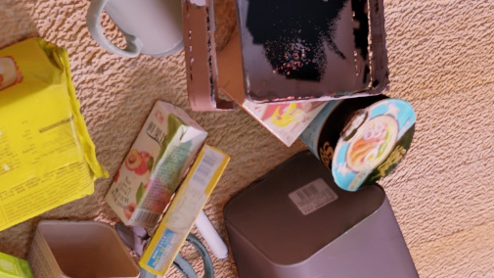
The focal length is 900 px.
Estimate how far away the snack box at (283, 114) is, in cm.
91.6
